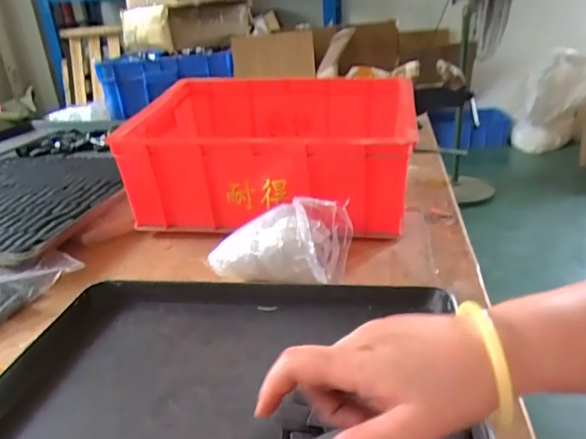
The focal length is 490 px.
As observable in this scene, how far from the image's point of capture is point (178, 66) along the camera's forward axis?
1.349 meters

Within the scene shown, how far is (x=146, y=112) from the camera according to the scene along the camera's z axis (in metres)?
0.711

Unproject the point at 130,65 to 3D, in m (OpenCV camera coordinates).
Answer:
(-0.456, -0.434, 1.381)

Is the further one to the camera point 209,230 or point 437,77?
point 437,77

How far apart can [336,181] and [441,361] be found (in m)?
0.403

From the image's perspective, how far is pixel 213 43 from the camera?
5.376 ft

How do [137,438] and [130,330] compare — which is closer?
[137,438]

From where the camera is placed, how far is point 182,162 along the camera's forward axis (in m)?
0.632

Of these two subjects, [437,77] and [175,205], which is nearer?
[175,205]

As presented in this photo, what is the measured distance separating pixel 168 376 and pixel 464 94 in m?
1.104

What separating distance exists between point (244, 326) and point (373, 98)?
1.672 feet

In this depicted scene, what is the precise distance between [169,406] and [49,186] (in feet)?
1.857

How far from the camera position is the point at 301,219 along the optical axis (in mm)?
507

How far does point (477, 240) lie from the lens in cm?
217.9

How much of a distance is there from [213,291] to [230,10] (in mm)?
1280

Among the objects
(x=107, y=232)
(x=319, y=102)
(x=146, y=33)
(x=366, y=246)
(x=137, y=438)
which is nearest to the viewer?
(x=137, y=438)

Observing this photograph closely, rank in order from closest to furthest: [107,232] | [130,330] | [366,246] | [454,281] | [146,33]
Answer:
[130,330]
[454,281]
[366,246]
[107,232]
[146,33]

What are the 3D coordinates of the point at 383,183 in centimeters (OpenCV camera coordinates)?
(11.6, -4.7, 62.9)

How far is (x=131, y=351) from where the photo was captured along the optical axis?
0.471 metres

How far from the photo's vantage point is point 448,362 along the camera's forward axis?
0.815 ft

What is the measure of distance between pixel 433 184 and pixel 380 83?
0.664 feet

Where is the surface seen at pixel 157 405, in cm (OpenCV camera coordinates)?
(-11.2, 15.3, 40.4)

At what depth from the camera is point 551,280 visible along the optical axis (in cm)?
200.8
